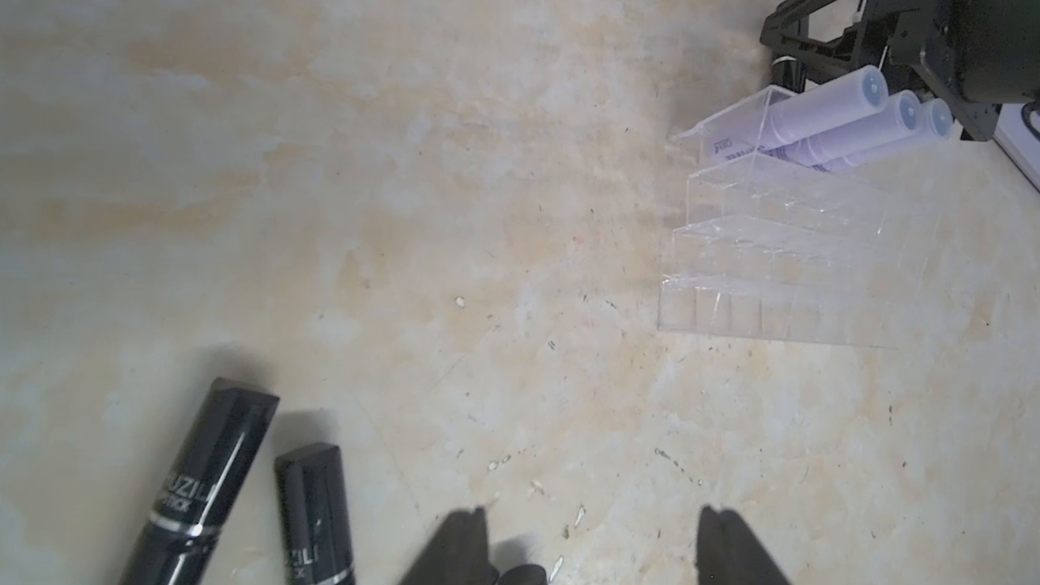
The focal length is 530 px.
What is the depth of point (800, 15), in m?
0.274
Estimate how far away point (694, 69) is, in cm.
29.3
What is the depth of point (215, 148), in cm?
17.8
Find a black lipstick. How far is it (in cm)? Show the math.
Position in the image: (177, 539)
Edge pixels: (148, 519), (213, 548)
Apparent size = √((213 - 148)² + (548 - 519)²) = 71 px
True size ≈ 1.9 cm
Depth = focal length · true size / apparent size = 530 · 1.9 / 71 = 14.2 cm
